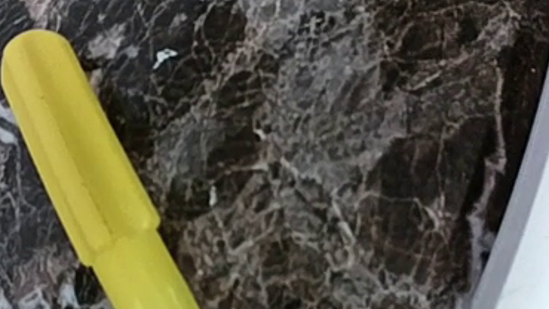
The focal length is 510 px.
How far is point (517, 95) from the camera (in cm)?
10.2
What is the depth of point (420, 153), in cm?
10.5
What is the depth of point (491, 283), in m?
0.09
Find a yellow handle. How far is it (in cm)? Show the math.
Location: (109, 216)
Edges: (60, 218), (136, 177)
Size in pixels = sqrt((136 - 60)^2 + (218 - 177)^2) = 86 px
Real size: about 1.8 cm
Distance = focal length * real size / size in pixels = 510 * 1.8 / 86 = 10.7 cm
